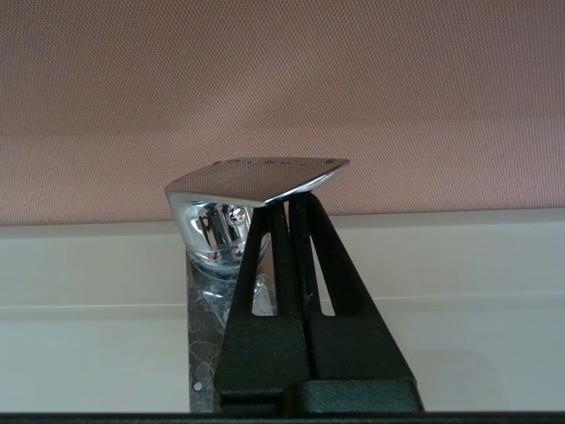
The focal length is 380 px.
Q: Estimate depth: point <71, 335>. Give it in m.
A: approximately 0.302 m
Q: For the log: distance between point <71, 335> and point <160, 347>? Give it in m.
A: approximately 0.081 m
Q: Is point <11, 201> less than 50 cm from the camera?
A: yes
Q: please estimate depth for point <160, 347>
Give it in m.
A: approximately 0.292 m
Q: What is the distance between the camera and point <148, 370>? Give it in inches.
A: approximately 11.0 in
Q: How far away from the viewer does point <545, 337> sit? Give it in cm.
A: approximately 30.1 cm
